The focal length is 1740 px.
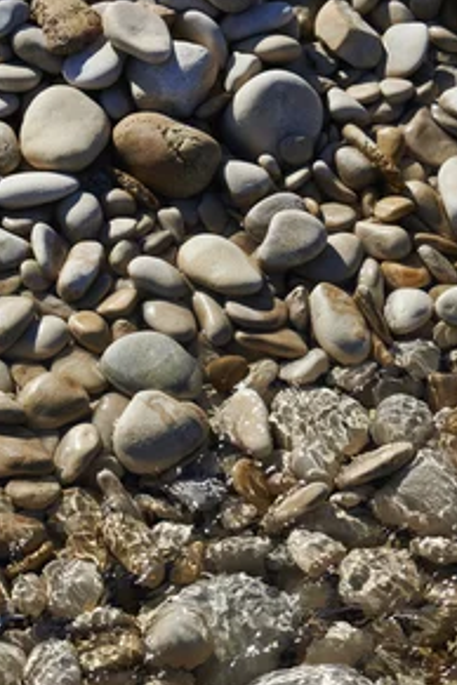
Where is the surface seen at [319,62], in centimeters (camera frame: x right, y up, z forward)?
(20, 62, 386)

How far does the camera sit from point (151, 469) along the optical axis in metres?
3.35

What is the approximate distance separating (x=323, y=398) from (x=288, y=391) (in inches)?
2.8

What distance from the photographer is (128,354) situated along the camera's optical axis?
3448 millimetres

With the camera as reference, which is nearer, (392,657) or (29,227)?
(392,657)

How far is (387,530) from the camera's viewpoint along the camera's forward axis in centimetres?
331

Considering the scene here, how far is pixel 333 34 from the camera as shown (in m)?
3.85

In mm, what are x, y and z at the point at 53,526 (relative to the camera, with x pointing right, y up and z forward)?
(-333, -349, 3298)

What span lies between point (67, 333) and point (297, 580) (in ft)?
2.33

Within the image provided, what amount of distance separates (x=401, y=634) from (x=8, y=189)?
1.23 m

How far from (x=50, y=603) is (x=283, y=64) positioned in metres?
1.32

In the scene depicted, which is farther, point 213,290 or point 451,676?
point 213,290

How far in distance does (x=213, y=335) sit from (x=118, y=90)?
0.60 meters

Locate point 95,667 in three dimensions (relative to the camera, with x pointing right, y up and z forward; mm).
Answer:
(-234, -572, 3049)

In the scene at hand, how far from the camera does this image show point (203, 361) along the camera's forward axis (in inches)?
139

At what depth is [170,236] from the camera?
11.9 feet

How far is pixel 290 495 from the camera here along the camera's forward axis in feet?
10.9

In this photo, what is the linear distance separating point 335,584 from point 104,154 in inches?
42.8

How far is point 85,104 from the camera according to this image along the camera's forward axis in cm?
368

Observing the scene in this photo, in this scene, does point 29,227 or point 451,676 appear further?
point 29,227

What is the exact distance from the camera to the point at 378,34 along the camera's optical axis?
12.9ft
